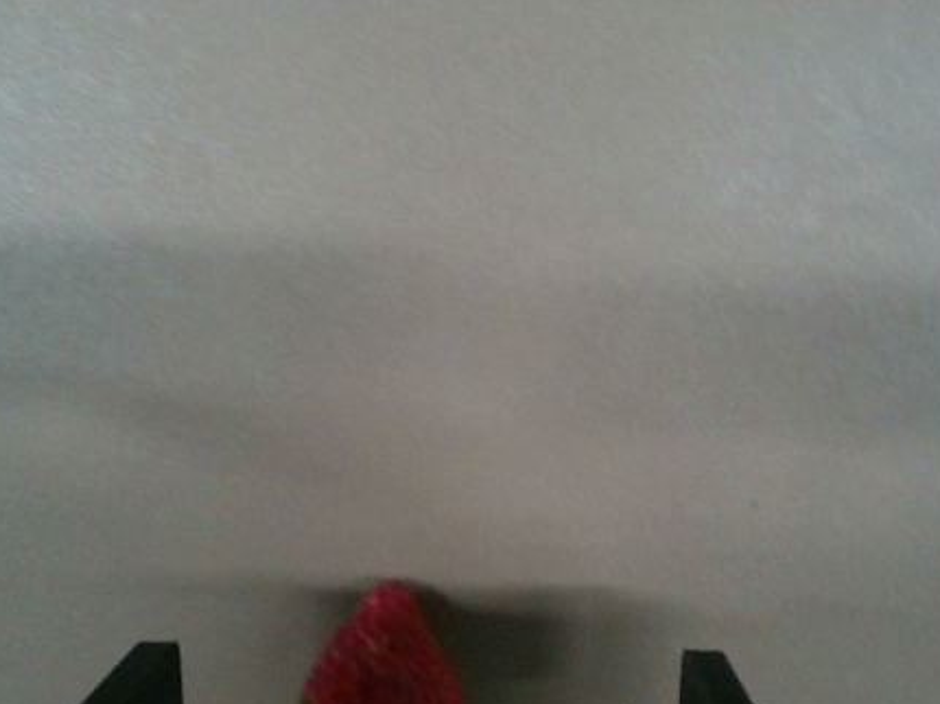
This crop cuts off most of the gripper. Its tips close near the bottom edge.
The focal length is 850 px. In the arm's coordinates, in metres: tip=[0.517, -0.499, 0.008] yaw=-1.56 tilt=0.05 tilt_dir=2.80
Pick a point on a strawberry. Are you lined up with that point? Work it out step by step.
Strawberry: pixel (383, 700)
Going straight down, the gripper lands at: (432, 697)
Gap right in the image ≈ -0.008 m
Gap up in the image ≈ 0.003 m
Image right, in the arm's axes = (cos(yaw), sin(yaw)) = (cos(-1.56), sin(-1.56)) = (0.011, -1.000)
Image up, in the arm's axes = (-sin(yaw), cos(yaw)) = (1.000, 0.011)
Move = gap right · image right + gap up · image up = -0.008 · (0.011, -1.000) + 0.003 · (1.000, 0.011) = (0.003, 0.008) m
New position = tip + move = (0.517, -0.499) + (0.003, 0.008) = (0.520, -0.491) m
Length of the move = √(0.003² + 0.008²) = 0.009 m
Lined up (within 0.02 m)? 0.009 < 0.02, so yes
